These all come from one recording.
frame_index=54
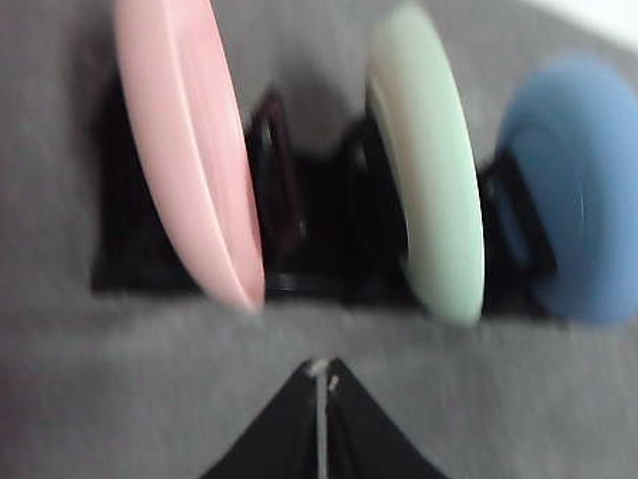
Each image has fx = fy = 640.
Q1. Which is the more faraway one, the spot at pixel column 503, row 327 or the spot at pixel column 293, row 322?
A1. The spot at pixel column 503, row 327

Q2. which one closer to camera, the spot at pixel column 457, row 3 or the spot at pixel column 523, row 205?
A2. The spot at pixel column 523, row 205

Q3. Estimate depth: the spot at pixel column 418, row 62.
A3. 325 mm

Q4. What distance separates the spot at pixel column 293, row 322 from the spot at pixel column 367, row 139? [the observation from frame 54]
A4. 127 mm

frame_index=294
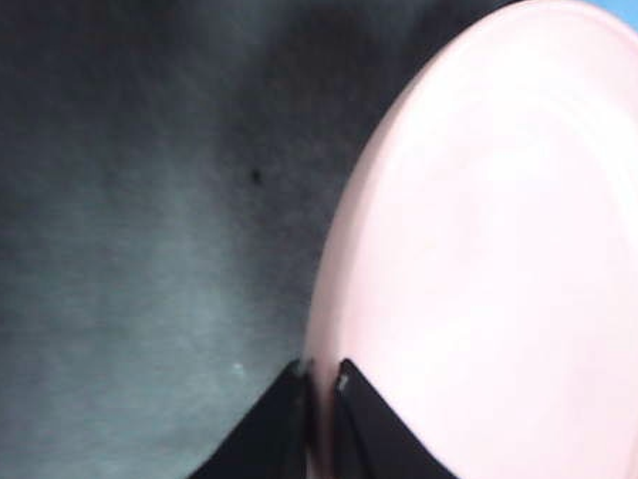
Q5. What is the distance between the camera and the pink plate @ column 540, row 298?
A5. 206 mm

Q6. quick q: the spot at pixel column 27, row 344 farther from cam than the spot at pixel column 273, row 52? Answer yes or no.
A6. No

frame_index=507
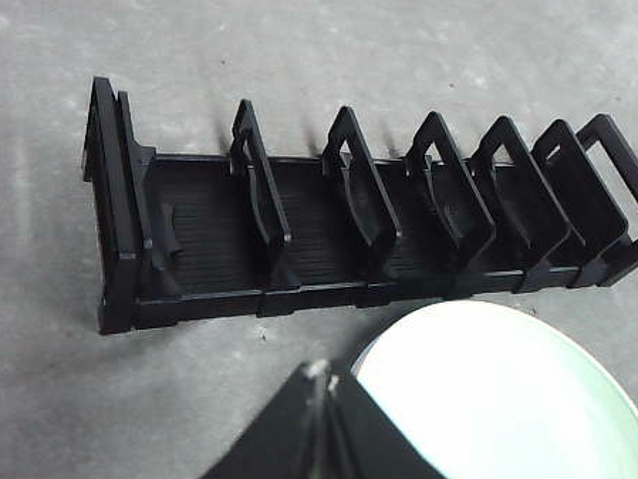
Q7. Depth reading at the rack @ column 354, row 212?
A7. 435 mm

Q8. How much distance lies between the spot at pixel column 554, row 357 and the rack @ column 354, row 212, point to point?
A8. 163 mm

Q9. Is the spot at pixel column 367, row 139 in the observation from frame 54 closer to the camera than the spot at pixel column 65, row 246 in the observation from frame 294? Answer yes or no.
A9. No

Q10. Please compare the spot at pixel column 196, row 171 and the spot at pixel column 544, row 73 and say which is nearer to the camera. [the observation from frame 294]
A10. The spot at pixel column 544, row 73

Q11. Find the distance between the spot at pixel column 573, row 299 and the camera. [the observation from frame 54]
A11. 428 mm

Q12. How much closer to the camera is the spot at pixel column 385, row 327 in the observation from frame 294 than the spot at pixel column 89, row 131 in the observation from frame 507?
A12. 210 mm

